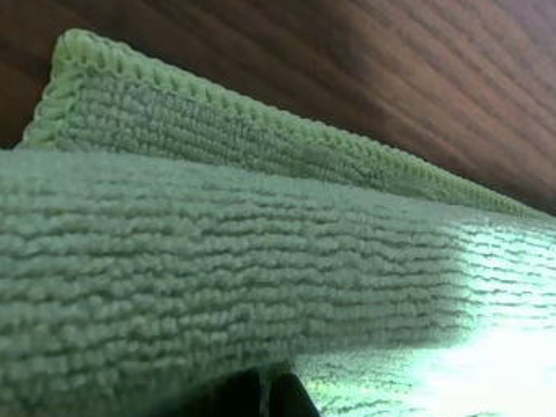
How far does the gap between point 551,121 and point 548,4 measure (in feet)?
0.108

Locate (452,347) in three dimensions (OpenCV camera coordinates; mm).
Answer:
(35, 28, 106)

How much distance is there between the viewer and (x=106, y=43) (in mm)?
74

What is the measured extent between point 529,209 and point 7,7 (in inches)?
5.48

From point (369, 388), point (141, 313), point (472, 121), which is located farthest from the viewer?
point (472, 121)

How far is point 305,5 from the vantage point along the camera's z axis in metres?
0.098

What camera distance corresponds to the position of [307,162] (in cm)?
9.8

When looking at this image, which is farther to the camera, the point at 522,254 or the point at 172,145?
the point at 522,254

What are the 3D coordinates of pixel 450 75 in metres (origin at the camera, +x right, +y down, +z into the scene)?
(0.041, -0.031, 0.126)

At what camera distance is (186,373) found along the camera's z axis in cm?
7.1

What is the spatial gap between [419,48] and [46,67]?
8.0 centimetres

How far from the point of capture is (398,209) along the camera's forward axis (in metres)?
0.097

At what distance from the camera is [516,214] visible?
0.476 ft

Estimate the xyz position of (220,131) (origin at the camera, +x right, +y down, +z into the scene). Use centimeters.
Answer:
(-0.9, -1.2, 8.5)

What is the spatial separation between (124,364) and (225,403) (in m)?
0.020

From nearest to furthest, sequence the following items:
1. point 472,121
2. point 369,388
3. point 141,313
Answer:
point 141,313, point 369,388, point 472,121

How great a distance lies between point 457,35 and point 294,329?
3.31 inches

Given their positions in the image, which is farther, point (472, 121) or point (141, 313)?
point (472, 121)

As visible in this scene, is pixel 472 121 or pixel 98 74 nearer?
pixel 98 74

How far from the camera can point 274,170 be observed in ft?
0.306

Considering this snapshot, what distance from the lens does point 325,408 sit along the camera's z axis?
99mm

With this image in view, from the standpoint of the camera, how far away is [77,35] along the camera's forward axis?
0.072 metres
